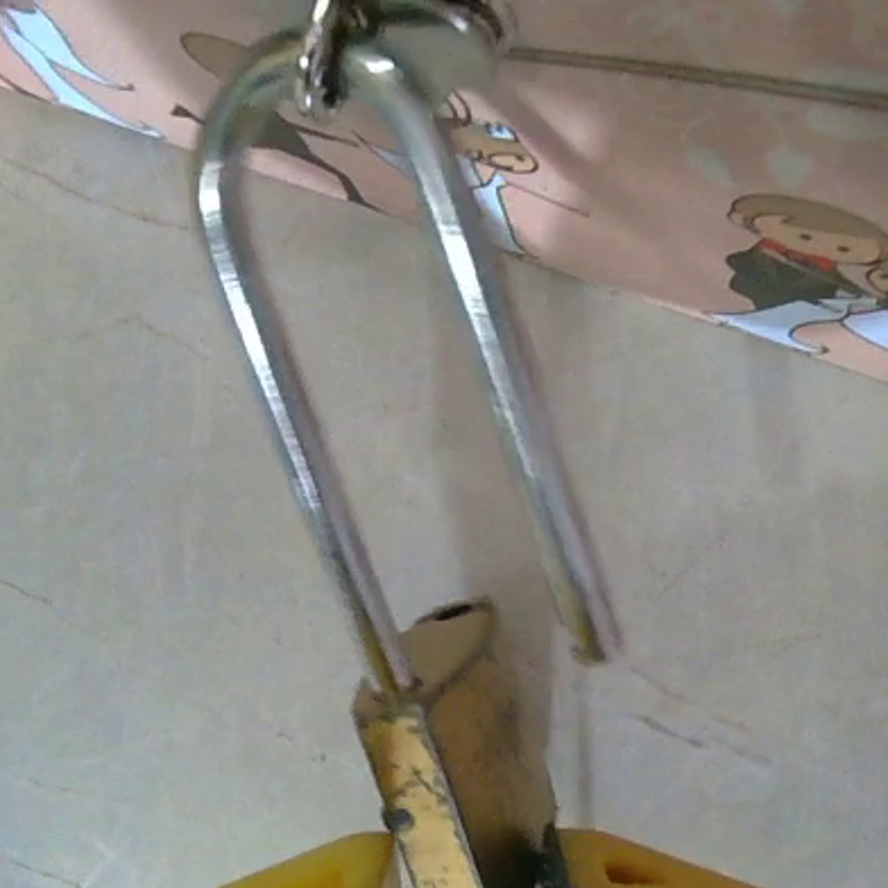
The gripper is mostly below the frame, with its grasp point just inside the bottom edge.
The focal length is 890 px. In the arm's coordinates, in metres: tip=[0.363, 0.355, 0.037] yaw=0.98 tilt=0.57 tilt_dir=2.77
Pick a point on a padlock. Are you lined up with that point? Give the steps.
Padlock: at (442, 771)
Where the gripper would land: (472, 882)
Gap right in the picture ≈ -0.001 m
Gap up in the picture ≈ 0.012 m
Picture right, in the arm's axes = (cos(yaw), sin(yaw)) = (cos(0.98), sin(0.98)) = (0.557, 0.830)
Picture up, in the arm's axes = (-sin(yaw), cos(yaw)) = (-0.830, 0.557)
Move = gap right × picture right + gap up × picture up = -0.001 × (0.557, 0.830) + 0.012 × (-0.830, 0.557) = (-0.011, 0.006) m
Target = tip + move = (0.363, 0.355) + (-0.011, 0.006) = (0.352, 0.361) m
Distance to move = √((-0.011)² + 0.006²) = 0.013 m
Lined up (within 0.02 m)? 0.013 < 0.02, so yes
